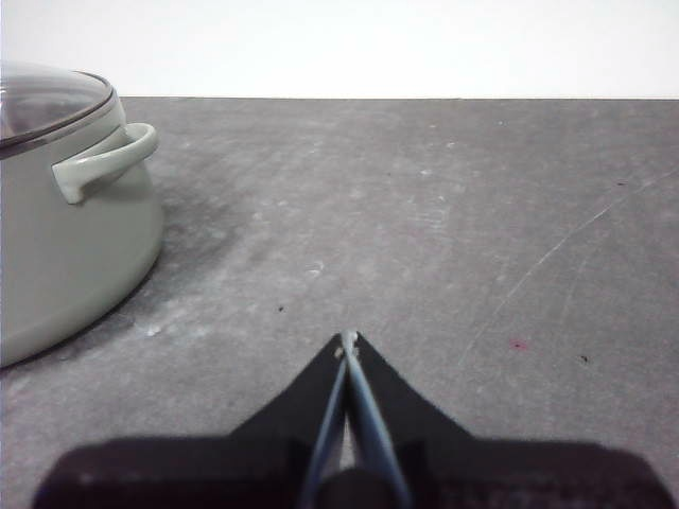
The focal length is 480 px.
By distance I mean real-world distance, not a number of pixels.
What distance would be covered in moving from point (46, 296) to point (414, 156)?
399mm

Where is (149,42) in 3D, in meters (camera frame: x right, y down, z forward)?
(-0.344, -0.364, 0.832)

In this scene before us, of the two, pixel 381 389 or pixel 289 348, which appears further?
pixel 289 348

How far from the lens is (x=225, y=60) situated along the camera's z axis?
81.4 centimetres

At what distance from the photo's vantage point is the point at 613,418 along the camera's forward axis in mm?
246

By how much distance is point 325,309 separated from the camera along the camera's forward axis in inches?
13.22

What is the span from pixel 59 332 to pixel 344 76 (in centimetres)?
60.5

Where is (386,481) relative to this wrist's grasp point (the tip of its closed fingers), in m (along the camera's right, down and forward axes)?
(0.007, 0.012, -0.054)

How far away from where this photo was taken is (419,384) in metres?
0.27

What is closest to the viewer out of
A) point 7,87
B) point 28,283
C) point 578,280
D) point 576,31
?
point 28,283

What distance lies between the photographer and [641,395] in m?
0.26

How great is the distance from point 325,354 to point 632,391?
0.22m

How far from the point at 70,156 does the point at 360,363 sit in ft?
0.82

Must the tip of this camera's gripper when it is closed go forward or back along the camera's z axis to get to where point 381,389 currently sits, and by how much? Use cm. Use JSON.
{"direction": "back", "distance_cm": 3.9}

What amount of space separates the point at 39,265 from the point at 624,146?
558 millimetres

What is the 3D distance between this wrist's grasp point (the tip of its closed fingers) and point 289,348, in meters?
0.18

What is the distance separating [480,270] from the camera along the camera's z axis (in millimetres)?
359

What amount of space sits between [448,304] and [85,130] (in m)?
0.26

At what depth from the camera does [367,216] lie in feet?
1.46

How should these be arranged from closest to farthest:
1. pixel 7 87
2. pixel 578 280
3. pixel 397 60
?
pixel 578 280 → pixel 7 87 → pixel 397 60

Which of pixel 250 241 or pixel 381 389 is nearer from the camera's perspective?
pixel 381 389

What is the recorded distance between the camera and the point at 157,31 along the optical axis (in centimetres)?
81.6

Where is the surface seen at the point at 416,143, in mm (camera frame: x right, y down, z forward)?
(84, -135, 589)

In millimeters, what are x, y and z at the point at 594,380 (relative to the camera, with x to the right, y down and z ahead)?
(137, 71, 267)

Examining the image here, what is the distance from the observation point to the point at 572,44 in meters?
0.66

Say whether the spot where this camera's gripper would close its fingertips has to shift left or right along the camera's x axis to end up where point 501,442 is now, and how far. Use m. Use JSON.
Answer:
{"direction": "right", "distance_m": 0.019}
